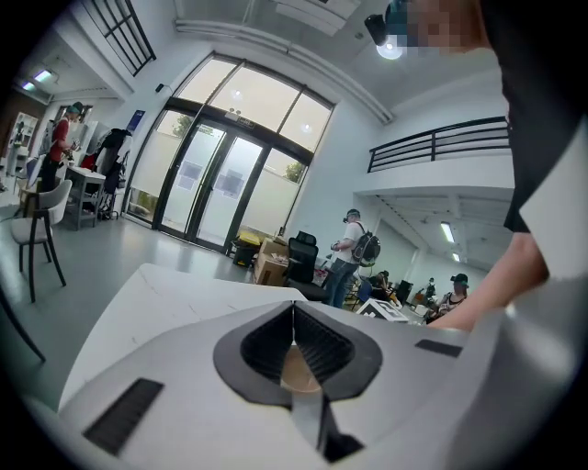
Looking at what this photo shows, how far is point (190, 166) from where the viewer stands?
85.60 inches

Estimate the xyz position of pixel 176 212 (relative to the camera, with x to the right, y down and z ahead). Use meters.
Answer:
(-2.262, -0.419, 2.236)

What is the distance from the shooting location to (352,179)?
117.69 inches

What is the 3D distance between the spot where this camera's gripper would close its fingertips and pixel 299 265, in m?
1.80

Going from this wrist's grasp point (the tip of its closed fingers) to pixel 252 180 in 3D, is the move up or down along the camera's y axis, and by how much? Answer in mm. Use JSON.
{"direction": "up", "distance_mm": 1121}

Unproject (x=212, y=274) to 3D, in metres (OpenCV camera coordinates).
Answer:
(-1.164, 0.602, 1.818)

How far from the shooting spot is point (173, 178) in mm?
2079

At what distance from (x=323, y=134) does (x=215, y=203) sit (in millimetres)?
2848

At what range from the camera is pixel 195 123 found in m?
1.98

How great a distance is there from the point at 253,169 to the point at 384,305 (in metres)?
2.92

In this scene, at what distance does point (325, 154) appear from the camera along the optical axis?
107.14 inches

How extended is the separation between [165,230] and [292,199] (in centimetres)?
272.4

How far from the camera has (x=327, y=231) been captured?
2980 mm

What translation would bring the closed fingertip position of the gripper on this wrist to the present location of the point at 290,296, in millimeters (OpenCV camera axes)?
(-16, 241, 501)

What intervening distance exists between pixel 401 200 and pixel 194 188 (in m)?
4.60

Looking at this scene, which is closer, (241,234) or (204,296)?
(204,296)

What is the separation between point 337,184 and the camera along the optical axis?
289.8 cm

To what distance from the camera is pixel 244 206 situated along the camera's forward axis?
2.63m

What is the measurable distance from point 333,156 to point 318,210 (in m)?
1.29

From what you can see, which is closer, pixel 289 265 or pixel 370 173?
pixel 289 265

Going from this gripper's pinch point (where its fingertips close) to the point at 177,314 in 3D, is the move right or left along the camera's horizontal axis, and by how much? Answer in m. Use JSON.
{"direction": "left", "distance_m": 0.298}

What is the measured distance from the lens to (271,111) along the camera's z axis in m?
2.43

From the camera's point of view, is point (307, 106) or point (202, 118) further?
point (307, 106)

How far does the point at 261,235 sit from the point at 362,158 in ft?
10.07

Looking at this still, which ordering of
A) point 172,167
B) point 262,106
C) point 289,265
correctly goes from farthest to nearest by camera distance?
point 262,106, point 172,167, point 289,265

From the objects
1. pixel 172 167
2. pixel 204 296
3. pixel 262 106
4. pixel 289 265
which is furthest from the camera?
pixel 262 106

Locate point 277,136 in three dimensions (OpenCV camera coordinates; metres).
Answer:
(-0.324, -2.053, 2.547)
